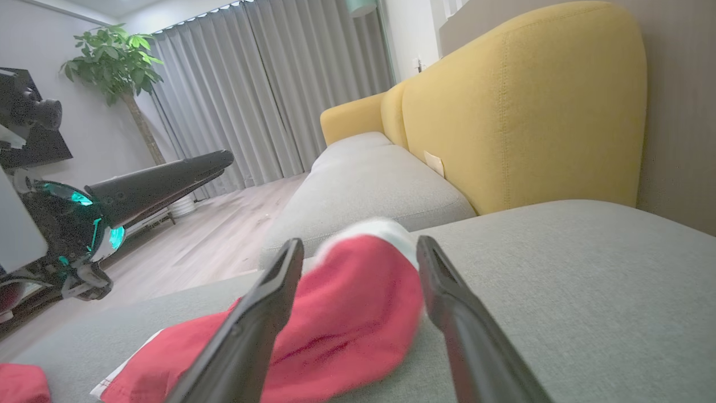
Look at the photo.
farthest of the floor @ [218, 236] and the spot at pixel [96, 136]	spot at pixel [96, 136]
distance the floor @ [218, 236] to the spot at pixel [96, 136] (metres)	1.82
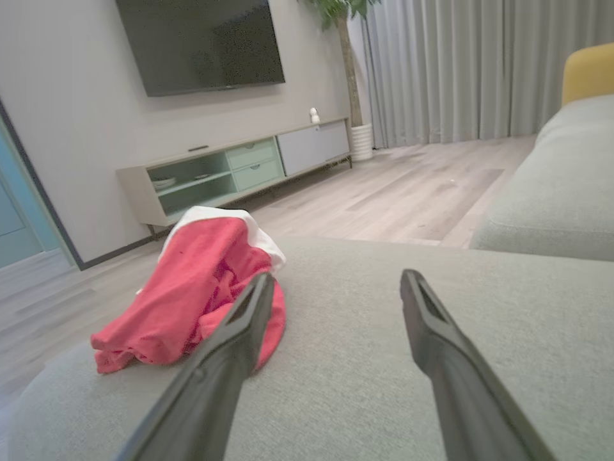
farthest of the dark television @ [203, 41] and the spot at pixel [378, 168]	spot at pixel [378, 168]
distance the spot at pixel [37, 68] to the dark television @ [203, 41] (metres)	1.02
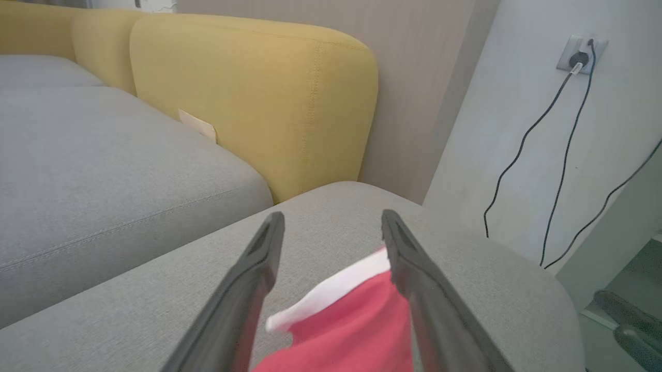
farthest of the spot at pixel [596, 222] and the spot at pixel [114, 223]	spot at pixel [596, 222]
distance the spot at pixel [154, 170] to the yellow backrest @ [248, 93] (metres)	0.30
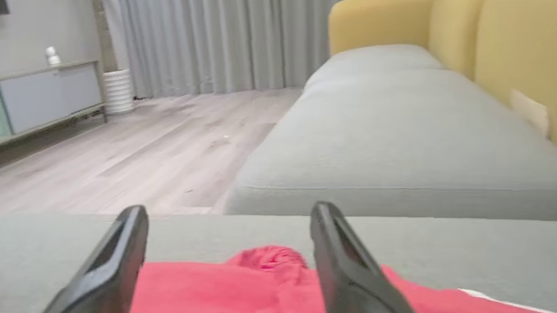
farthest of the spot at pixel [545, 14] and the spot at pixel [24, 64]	spot at pixel [24, 64]
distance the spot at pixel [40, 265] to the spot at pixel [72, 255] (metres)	0.03
